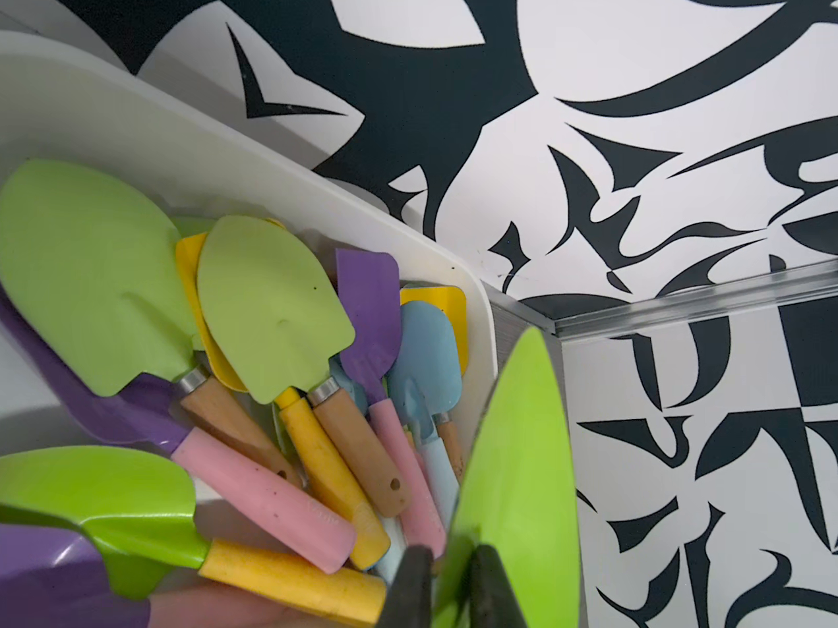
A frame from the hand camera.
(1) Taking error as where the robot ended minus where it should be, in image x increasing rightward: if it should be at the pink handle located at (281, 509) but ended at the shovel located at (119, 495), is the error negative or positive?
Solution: Negative.
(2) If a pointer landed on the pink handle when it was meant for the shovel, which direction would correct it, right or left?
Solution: Left.
